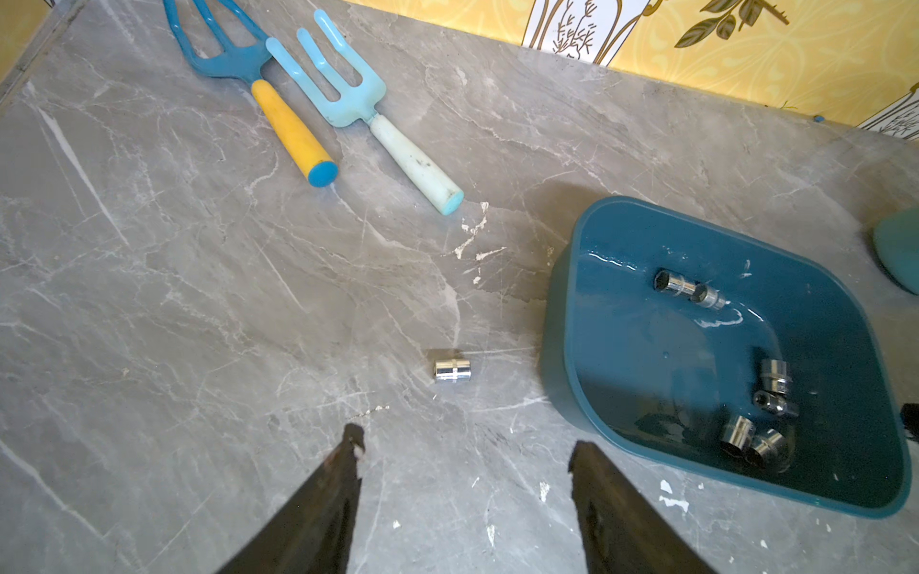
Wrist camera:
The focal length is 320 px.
(1) How far is it, along the gripper's heading, from the fingertips to the short socket @ column 738, row 427?
Solution: 0.106 meters
(2) Where's the short socket @ column 738, row 427 relative to the claw, left or right?
Solution: Right
